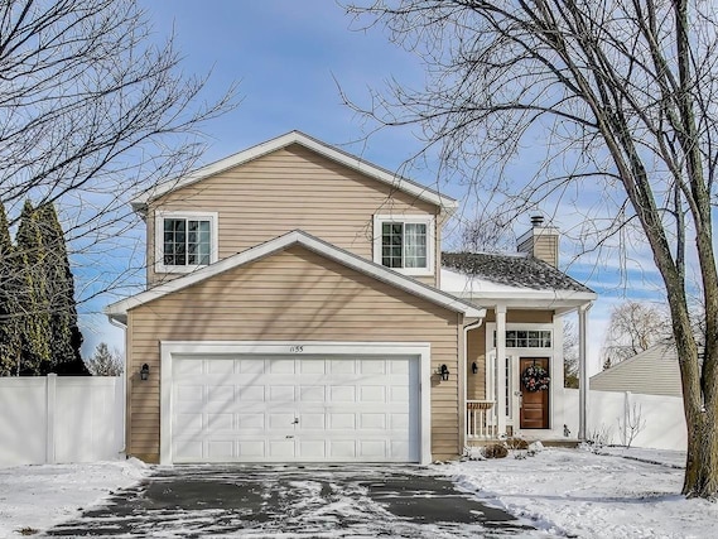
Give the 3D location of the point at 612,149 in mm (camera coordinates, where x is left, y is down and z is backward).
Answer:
(-3261, -1542, -10992)

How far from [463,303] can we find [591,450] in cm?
483

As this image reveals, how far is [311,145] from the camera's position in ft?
63.0

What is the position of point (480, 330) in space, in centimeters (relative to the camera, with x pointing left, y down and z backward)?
(-296, 148, -2086)

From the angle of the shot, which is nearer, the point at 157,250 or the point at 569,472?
the point at 569,472

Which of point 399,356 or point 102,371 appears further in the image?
point 102,371

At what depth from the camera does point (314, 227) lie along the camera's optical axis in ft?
63.3

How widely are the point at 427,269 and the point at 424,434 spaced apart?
173 inches

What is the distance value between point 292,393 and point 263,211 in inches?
187

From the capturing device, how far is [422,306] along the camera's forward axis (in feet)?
54.7

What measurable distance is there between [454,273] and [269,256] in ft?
22.3

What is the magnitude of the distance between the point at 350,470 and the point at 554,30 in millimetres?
8297

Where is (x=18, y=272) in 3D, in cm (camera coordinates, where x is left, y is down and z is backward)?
(371, 3, -918)

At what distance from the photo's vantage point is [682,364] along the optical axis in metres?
11.1

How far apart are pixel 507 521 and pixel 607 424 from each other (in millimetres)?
13573

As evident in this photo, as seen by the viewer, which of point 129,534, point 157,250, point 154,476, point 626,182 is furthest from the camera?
point 157,250

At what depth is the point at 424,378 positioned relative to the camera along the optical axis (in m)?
16.4

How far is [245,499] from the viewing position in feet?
38.0

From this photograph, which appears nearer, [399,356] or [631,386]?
[399,356]

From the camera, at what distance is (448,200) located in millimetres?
19416

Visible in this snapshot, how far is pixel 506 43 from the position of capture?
11171 millimetres

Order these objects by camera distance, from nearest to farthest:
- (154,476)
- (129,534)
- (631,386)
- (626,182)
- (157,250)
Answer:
(129,534), (626,182), (154,476), (157,250), (631,386)

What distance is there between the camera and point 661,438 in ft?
77.0
